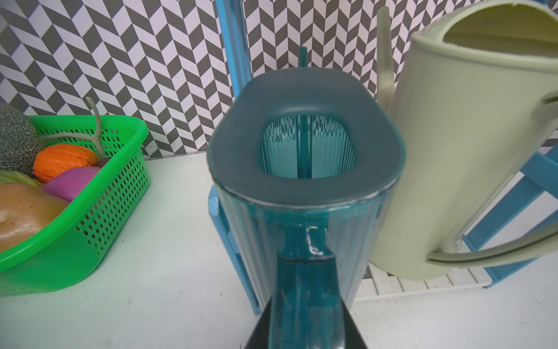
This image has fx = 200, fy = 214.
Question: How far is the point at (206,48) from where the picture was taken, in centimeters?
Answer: About 35.3 centimeters from the camera.

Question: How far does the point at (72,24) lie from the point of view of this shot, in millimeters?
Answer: About 295 millimeters from the camera.

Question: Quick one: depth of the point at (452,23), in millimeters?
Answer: About 129 millimeters.

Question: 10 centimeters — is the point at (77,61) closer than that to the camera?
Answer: no

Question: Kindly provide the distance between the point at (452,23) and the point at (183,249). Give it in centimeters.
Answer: ~34.4 centimeters

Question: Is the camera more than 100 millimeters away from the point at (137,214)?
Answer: yes

